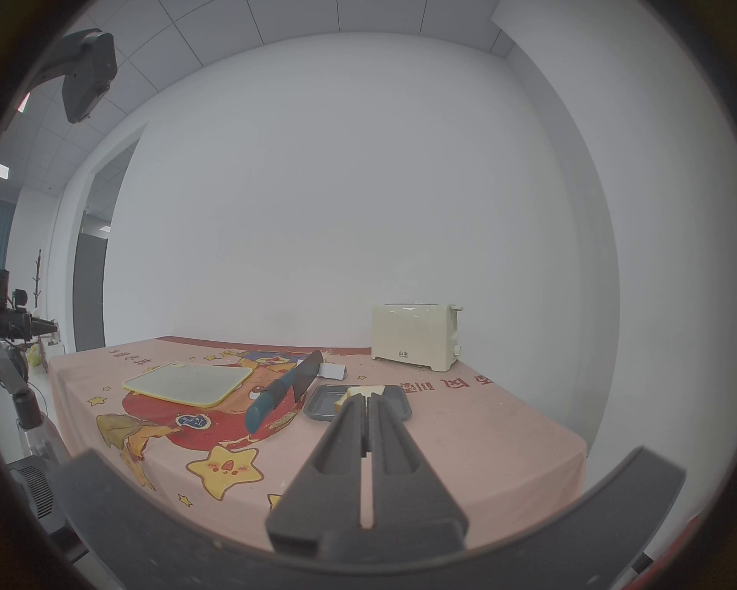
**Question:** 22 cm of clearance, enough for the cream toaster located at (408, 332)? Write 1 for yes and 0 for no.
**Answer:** 1

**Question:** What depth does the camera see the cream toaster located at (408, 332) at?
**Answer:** Looks like 50.2 cm.

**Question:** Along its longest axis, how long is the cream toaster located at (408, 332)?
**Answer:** My estimate is 23.3 cm.

